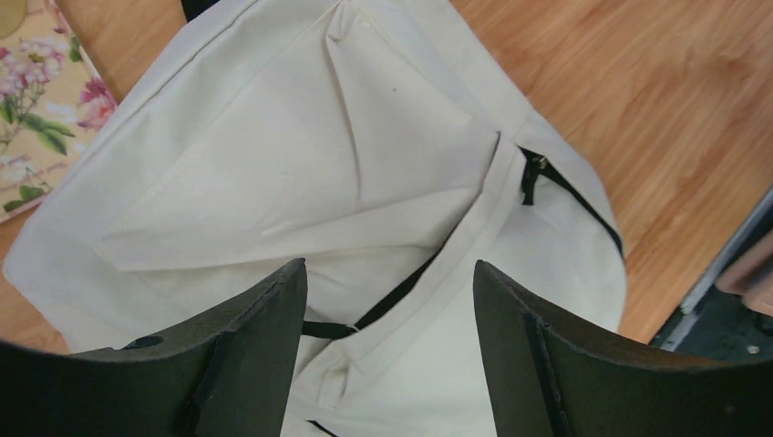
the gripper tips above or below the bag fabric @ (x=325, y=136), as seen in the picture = below
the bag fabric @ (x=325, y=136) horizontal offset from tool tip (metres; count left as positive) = +0.043
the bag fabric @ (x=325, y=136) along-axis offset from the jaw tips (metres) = 0.123
